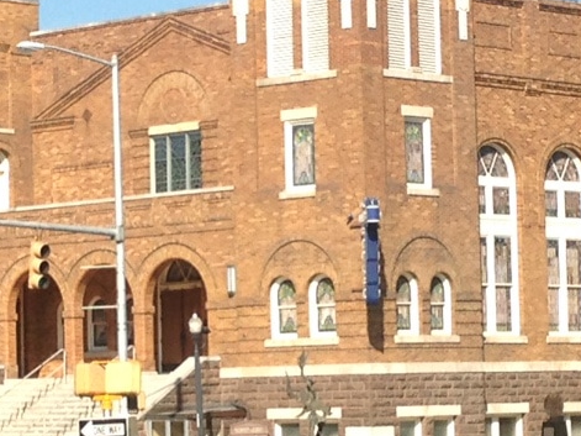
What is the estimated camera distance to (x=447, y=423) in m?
51.2

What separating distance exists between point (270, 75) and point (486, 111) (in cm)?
549

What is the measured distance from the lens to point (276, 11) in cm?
5135

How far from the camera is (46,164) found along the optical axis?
59.2 metres

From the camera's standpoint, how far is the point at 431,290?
5079 cm

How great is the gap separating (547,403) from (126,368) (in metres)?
24.6

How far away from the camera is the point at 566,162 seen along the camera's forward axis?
182 feet

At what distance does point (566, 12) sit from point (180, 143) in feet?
33.9

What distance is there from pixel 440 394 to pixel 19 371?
13393mm

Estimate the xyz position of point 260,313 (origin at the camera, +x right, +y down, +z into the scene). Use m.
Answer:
(-0.69, 2.22, 51.08)

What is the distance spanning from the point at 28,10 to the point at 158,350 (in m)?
10.8

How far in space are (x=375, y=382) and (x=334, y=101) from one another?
6.46 metres

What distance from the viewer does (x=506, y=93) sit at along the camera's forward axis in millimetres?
53362

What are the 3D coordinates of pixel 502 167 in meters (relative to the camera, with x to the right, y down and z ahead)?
(5.22, -1.24, 53.51)

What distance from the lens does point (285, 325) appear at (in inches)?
2004

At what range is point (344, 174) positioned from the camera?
4966 cm

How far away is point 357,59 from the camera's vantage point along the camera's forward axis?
49.5 metres

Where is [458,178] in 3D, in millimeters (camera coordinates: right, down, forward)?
(3970, -934, 51521)
